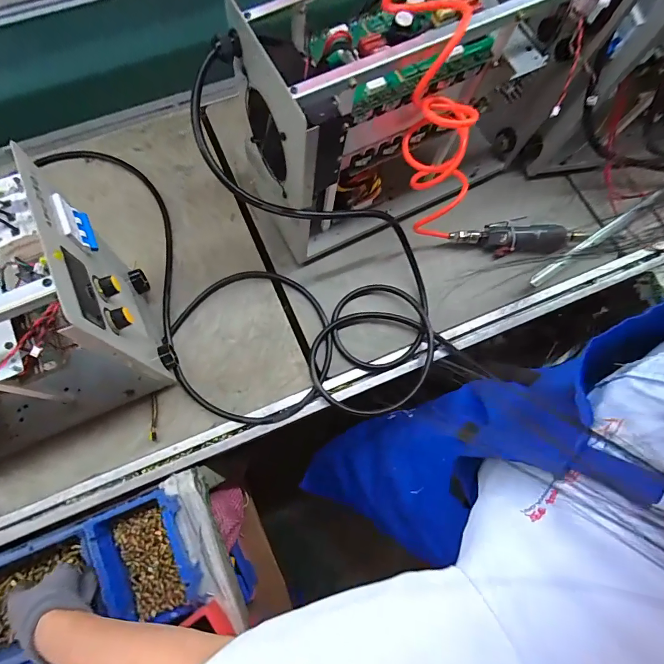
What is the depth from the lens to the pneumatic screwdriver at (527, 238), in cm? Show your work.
Opposite edges: (448, 242), (589, 235)
Real size across the view: about 25.5 cm
Size in pixels = sqrt((589 - 448)^2 + (242 - 235)^2) = 141 px
Focal length: about 370 px
Distance = focal length * real size / size in pixels = 370 * 25.5 / 141 = 66.9 cm
